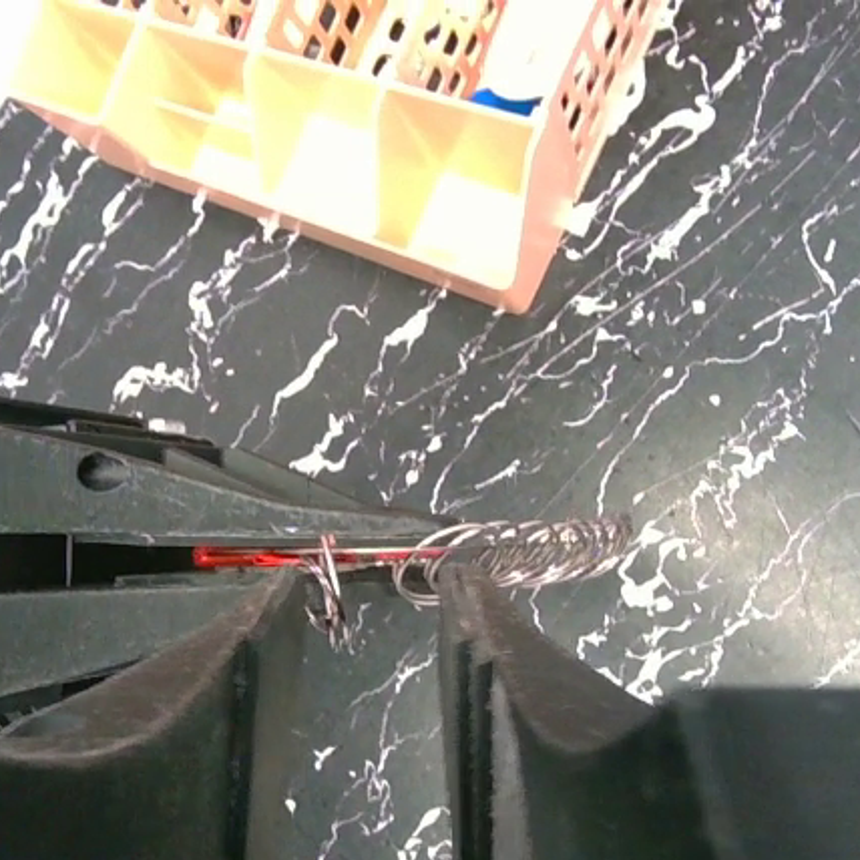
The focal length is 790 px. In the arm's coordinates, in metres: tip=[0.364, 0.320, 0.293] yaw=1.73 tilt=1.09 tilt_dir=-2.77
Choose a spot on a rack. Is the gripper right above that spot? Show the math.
Rack: at (328, 119)
Going straight down, the gripper lands at: (586, 607)
Offset right in the image ≈ -0.128 m
Offset up in the image ≈ 0.277 m
Image right, in the arm's axes = (cos(yaw), sin(yaw)) = (cos(1.73), sin(1.73)) = (-0.159, 0.987)
Image up, in the arm's axes = (-sin(yaw), cos(yaw)) = (-0.987, -0.159)
Move = offset right × image right + offset up × image up = -0.128 × (-0.159, 0.987) + 0.277 × (-0.987, -0.159) = (-0.253, -0.170) m
Goal = tip + move = (0.364, 0.320) + (-0.253, -0.170) = (0.111, 0.150) m
Length of the move = √((-0.253)² + (-0.170)²) = 0.305 m
Lined up (within 0.02 m)? 0.305 ≥ 0.02, so no
